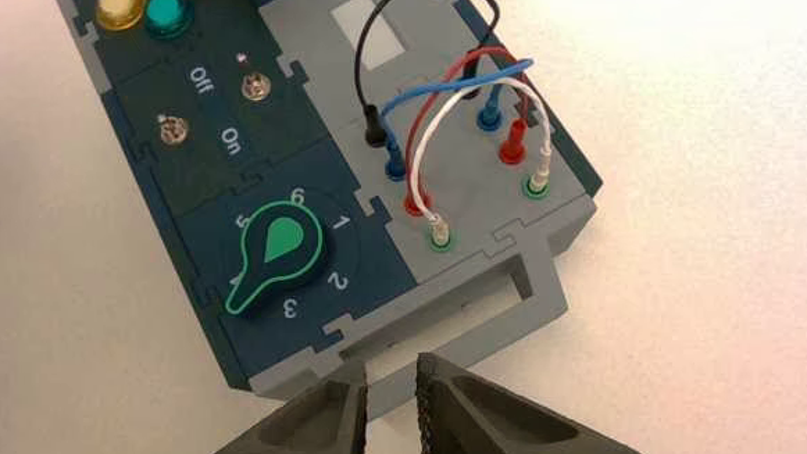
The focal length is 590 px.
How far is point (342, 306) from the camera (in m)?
0.304
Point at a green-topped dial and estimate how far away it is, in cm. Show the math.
Pixel: (272, 261)
Opposite edges: (247, 221), (281, 282)
Span in the image = √((281 − 247)² + (282 − 221)²) = 70 px
Actual span ≈ 3.7 cm
Distance from the camera = focal length × actual span ÷ span in the image = 590 × 3.7 ÷ 70 = 31.2 cm
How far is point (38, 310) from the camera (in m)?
0.423
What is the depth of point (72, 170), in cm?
44.9
